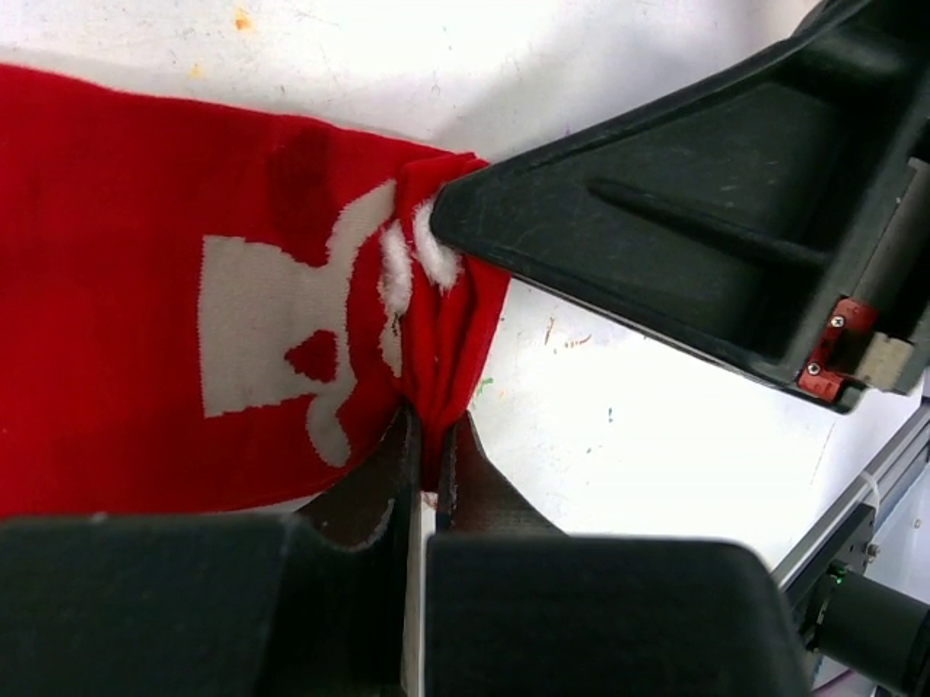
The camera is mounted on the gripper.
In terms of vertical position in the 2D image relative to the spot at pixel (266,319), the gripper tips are further down.
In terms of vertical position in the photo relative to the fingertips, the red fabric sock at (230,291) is further up.
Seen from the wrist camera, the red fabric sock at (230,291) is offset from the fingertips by 0.04 m to the left.
